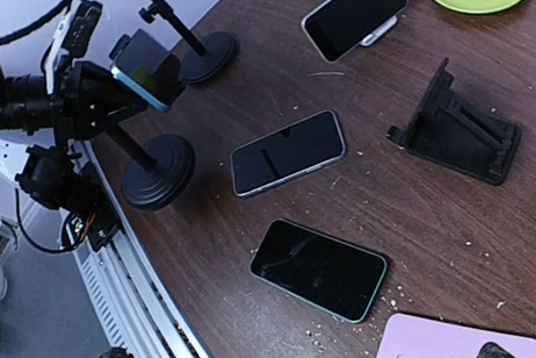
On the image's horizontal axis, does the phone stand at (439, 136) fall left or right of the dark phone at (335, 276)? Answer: Right.
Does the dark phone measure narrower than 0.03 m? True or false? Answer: False.
